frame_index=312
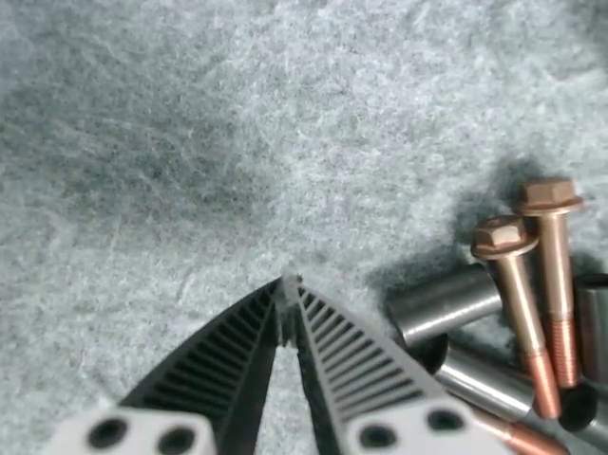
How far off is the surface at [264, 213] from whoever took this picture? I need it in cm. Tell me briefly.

It's 14.8 centimetres away.

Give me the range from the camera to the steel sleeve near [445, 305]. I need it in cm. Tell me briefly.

Estimated at 13.9 centimetres.

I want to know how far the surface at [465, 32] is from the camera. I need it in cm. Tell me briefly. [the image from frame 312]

I'd estimate 14.3 centimetres.

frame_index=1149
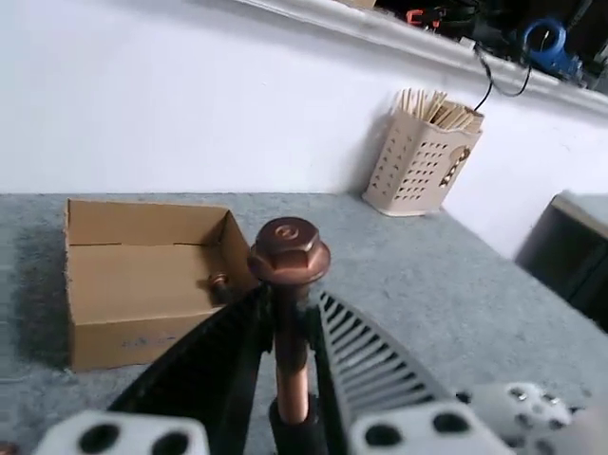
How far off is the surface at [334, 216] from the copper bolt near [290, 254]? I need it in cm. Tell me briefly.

Looks like 54.8 centimetres.

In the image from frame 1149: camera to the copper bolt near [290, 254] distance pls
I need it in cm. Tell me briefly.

Estimated at 11.3 centimetres.

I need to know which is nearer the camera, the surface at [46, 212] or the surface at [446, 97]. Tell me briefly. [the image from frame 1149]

The surface at [46, 212] is closer.

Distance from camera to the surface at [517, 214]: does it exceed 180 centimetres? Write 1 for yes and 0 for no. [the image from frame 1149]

0

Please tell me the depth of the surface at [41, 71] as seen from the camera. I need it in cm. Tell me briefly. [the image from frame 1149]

I'd estimate 40.4 centimetres.

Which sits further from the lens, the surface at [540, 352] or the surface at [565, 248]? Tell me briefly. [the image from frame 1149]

Farther: the surface at [565, 248]

